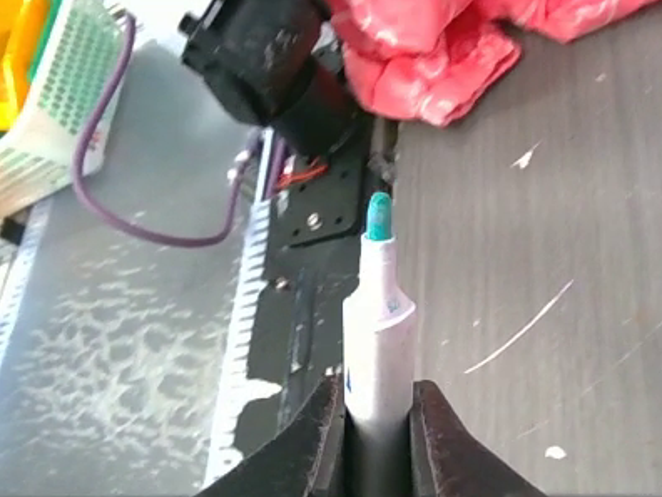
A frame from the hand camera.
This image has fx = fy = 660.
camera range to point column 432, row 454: 9.3 centimeters
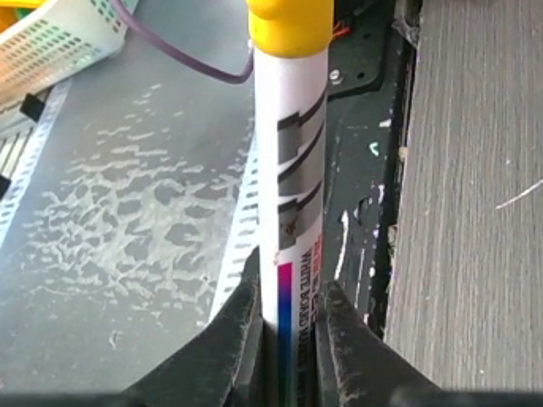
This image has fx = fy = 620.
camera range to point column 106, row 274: 53.8 centimeters
